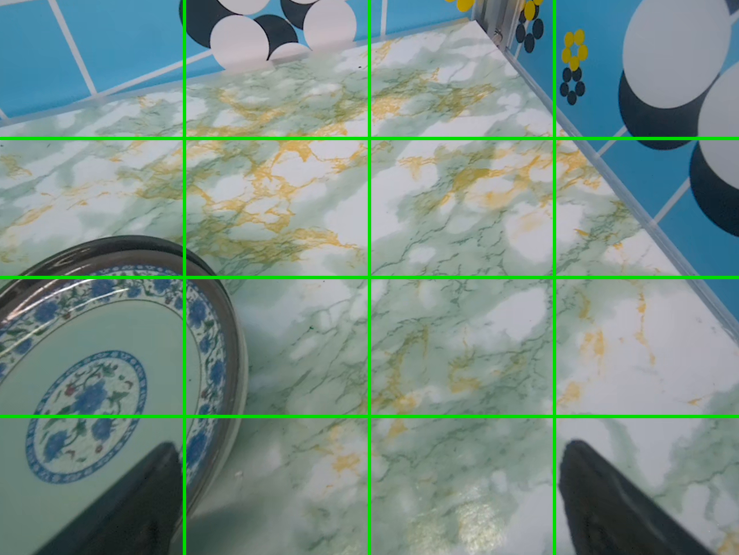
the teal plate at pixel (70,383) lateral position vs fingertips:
Left 14.5 cm.
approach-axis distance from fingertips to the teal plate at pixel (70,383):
8.0 cm.
